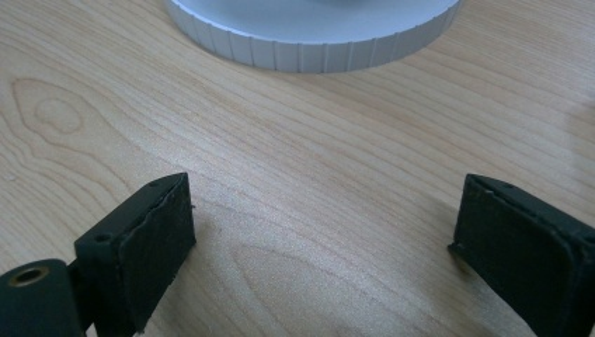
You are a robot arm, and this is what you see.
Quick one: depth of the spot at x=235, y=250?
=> about 3.8 inches
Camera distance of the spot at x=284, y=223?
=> about 4.0 inches
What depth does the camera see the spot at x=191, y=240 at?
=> about 3.7 inches
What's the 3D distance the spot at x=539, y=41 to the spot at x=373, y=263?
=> about 5.3 inches
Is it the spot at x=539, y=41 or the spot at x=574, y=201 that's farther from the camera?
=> the spot at x=539, y=41
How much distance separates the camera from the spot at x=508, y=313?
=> about 3.4 inches
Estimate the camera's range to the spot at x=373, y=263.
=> about 3.7 inches
